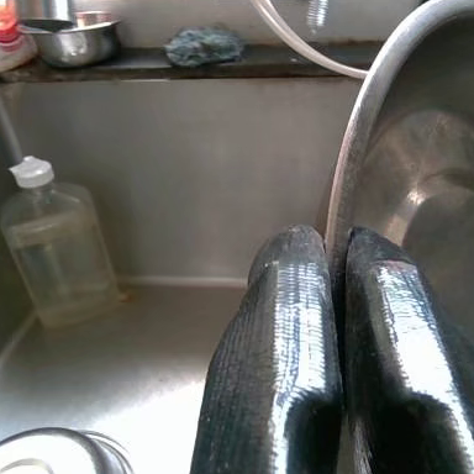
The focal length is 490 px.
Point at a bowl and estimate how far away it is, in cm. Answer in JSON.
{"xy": [87, 43], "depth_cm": 41.2}
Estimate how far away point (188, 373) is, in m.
0.430
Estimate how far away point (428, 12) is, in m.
0.122
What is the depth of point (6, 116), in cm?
44.1
